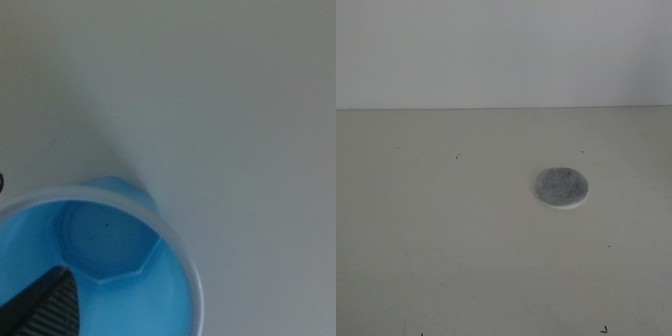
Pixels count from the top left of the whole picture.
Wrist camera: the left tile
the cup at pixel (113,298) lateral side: Left
